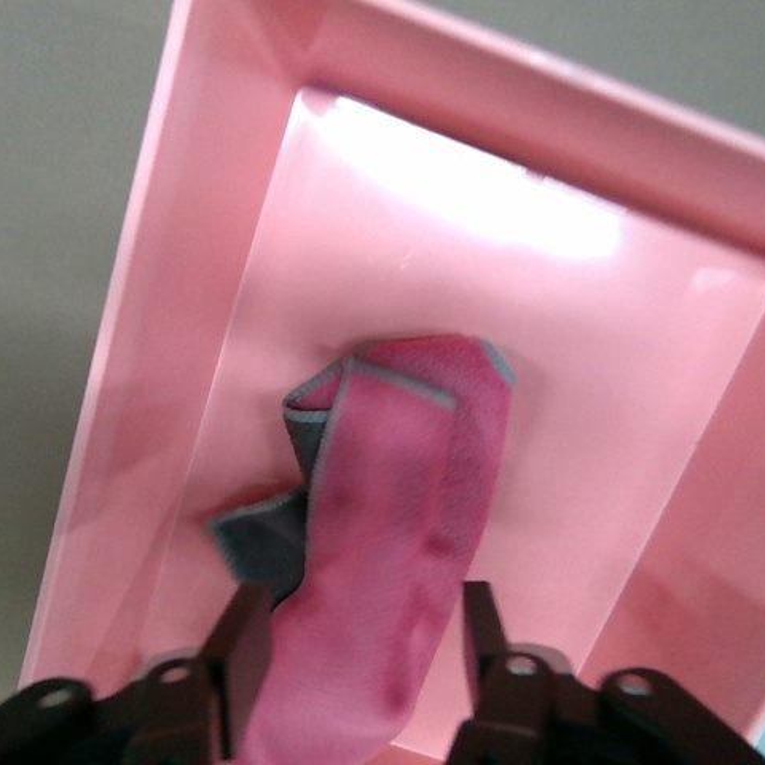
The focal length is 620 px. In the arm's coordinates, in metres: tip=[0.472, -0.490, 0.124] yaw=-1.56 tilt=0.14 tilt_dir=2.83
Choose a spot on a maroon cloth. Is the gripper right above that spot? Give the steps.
Maroon cloth: at (389, 526)
Spot straight below the gripper: (389, 466)
Error right in the image ≈ 0.000 m
Error up in the image ≈ -0.027 m
Image right, in the arm's axes = (cos(yaw), sin(yaw)) = (cos(-1.56), sin(-1.56)) = (0.011, -1.000)
Image up, in the arm's axes = (-sin(yaw), cos(yaw)) = (1.000, 0.011)
Move = error right × image right + error up × image up = 0.000 × (0.011, -1.000) + (-0.027) × (1.000, 0.011) = (-0.027, 0.000) m
Target = tip + move = (0.472, -0.490) + (-0.027, 0.000) = (0.445, -0.490) m
Distance to move = √((-0.027)² + 0.000²) = 0.027 m
Lined up (within 0.02 m)? 0.027 ≥ 0.02, so no
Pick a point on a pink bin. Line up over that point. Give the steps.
Pink bin: at (164, 319)
Spot straight below the gripper: (389, 466)
Error right in the image ≈ -0.073 m
Error up in the image ≈ 0.069 m
Image right, in the arm's axes = (cos(yaw), sin(yaw)) = (cos(-1.56), sin(-1.56)) = (0.011, -1.000)
Image up, in the arm's axes = (-sin(yaw), cos(yaw)) = (1.000, 0.011)
Move = error right × image right + error up × image up = -0.073 × (0.011, -1.000) + 0.069 × (1.000, 0.011) = (0.068, 0.074) m
Target = tip + move = (0.472, -0.490) + (0.068, 0.074) = (0.540, -0.416) m
Distance to move = √(0.068² + 0.074²) = 0.100 m
Already lined up (within 0.02 m)? 0.100 ≥ 0.02, so no
